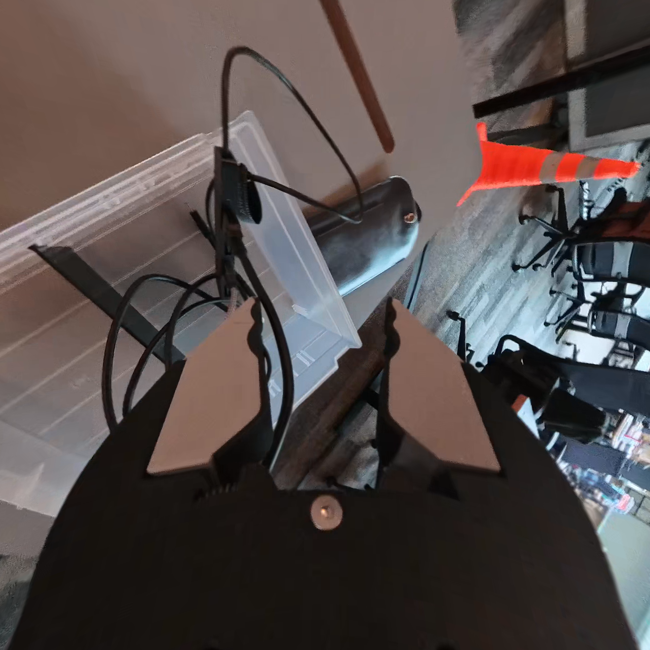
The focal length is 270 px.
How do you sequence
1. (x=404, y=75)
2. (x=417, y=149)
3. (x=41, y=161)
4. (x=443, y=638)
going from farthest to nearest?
(x=417, y=149) > (x=404, y=75) > (x=41, y=161) > (x=443, y=638)

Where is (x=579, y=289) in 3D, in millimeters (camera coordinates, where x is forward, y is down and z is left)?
(2908, -377, -2717)

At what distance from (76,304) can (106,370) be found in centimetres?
8.7

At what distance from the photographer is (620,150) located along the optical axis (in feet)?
8.949

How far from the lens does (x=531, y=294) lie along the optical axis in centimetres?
262.3

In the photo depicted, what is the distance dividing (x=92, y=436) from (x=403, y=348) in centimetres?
31.6

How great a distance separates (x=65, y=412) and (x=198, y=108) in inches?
11.47

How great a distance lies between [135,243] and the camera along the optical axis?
0.235 metres

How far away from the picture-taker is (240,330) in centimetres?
10.6

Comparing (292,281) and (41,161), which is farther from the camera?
(292,281)

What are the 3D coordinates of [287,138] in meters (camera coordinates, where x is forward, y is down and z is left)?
(0.278, -0.191, 0.038)

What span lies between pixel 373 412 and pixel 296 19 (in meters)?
1.826

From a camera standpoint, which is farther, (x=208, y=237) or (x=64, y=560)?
(x=208, y=237)

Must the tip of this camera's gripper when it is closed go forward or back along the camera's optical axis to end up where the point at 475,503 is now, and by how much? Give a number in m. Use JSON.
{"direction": "back", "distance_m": 0.098}

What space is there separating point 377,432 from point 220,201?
0.145 metres

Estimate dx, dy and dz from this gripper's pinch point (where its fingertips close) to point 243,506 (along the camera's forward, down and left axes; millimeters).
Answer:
(-102, 48, 15)

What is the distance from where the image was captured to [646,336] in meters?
2.438

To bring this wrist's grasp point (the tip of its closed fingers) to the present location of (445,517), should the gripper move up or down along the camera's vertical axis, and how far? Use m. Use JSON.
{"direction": "down", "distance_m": 0.049}

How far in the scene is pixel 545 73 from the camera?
5.583 feet

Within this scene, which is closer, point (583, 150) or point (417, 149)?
point (417, 149)

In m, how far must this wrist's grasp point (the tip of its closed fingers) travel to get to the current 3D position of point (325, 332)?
0.159

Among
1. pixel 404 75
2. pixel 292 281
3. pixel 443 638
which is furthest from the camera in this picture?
pixel 404 75

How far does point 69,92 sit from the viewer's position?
19.0cm

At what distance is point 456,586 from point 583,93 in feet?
2.219

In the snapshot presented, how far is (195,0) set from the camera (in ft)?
0.689

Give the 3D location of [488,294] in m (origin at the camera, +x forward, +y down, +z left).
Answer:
(2.166, -0.241, -1.297)

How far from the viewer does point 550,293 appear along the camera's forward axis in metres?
2.895
